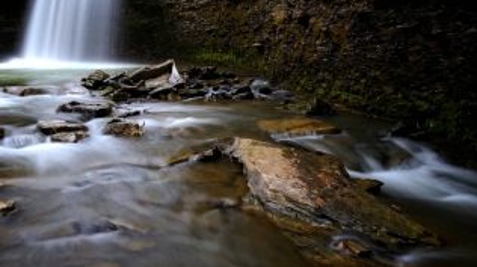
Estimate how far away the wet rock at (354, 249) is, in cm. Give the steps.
Edges: (337, 243), (371, 254)
Real span: about 23.2 cm
Apparent span = sqrt((371 - 337)^2 + (254 - 243)^2) = 36 px
Focal length: about 340 px
Distance = focal length * real span / apparent span = 340 * 23.2 / 36 = 219.1 cm
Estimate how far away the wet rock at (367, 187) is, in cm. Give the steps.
Edges: (351, 178), (380, 191)
Real span: about 30.5 cm
Apparent span = sqrt((380 - 351)^2 + (191 - 178)^2) = 32 px
Distance = focal length * real span / apparent span = 340 * 30.5 / 32 = 324.1 cm
